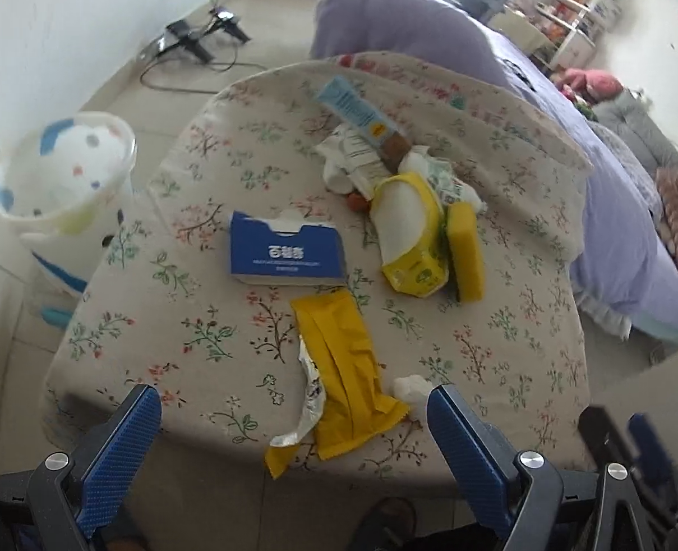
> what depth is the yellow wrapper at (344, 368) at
0.244 meters.
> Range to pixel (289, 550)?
0.403 meters.
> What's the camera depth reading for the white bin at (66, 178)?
0.343 meters.
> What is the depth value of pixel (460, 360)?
0.305 meters.
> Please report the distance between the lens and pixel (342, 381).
0.235 meters.
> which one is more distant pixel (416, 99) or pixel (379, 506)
Pixel (379, 506).
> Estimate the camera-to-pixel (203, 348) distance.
0.220 meters.
